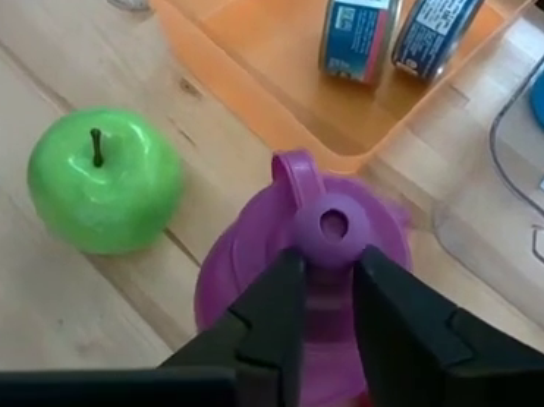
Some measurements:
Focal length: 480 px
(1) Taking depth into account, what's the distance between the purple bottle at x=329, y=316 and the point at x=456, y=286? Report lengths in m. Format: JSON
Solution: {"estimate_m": 0.220}
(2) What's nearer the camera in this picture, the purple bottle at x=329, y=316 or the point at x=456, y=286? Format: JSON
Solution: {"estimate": "purple bottle at x=329, y=316"}
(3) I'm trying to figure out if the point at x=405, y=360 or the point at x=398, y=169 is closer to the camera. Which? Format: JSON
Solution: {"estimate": "point at x=405, y=360"}
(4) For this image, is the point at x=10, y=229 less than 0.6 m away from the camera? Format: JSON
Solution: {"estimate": true}
